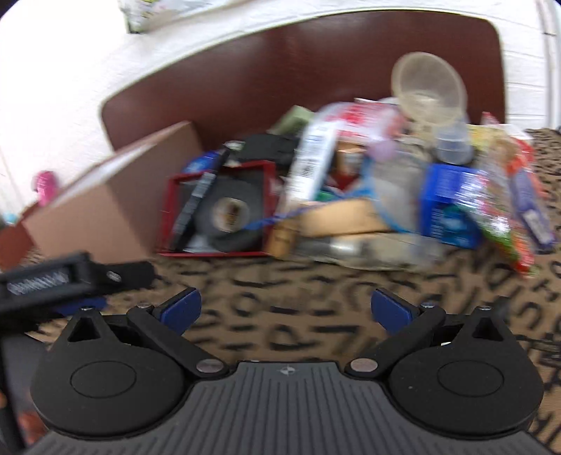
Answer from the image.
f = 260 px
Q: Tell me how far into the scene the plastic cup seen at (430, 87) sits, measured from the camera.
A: Roughly 242 mm from the viewpoint.
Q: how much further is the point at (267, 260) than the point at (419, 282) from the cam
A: 77 mm more distance.
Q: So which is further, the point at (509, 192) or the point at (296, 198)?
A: The point at (296, 198) is further.
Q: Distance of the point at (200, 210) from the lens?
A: Somewhere near 281 mm.
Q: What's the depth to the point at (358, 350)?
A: The depth is 158 mm.
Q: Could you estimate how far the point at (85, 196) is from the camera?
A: Close to 247 mm.
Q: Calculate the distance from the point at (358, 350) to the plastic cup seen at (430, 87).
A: Estimated: 285 mm.
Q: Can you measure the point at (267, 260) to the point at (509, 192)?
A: Somewhere around 243 mm.
